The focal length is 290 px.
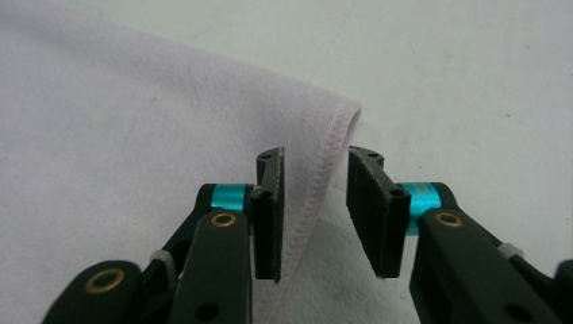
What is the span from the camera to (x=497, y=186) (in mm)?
123

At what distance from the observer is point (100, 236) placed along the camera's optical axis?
116 millimetres

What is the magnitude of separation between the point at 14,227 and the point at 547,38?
281mm

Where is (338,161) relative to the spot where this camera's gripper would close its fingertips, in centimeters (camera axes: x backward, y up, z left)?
(-0.1, 0.7, -1.1)

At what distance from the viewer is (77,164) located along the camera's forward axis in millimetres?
122

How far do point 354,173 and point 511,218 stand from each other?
0.074 metres

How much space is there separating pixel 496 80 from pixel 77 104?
21.5cm

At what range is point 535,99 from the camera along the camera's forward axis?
0.145 meters

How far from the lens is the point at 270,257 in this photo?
0.249 ft

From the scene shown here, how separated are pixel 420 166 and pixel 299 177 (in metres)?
0.057

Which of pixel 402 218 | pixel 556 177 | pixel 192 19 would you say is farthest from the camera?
pixel 192 19

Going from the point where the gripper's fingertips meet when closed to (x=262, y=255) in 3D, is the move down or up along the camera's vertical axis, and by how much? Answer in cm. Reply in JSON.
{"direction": "down", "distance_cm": 1.8}

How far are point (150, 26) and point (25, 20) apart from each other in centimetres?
7.4

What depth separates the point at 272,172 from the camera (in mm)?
83

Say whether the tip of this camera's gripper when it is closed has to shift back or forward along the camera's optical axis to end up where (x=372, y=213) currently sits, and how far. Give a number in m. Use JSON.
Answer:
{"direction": "back", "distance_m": 0.034}

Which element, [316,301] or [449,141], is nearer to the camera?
[316,301]

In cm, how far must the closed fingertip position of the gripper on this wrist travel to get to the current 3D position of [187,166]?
5.0

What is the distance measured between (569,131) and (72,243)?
222mm

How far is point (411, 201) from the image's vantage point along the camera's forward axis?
75 mm

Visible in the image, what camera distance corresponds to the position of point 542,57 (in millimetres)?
160

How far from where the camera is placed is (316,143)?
0.382 feet

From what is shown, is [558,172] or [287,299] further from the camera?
[558,172]

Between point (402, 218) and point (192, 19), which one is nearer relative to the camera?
point (402, 218)

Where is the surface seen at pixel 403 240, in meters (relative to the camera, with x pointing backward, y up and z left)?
(-0.073, -0.020, -0.029)

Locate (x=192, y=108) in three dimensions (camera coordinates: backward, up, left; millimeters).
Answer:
(-142, 26, 45)

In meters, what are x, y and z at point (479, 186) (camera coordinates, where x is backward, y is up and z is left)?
(-0.123, -0.011, -0.081)

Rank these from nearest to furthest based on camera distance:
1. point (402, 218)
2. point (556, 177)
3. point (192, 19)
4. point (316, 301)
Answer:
point (402, 218)
point (316, 301)
point (556, 177)
point (192, 19)
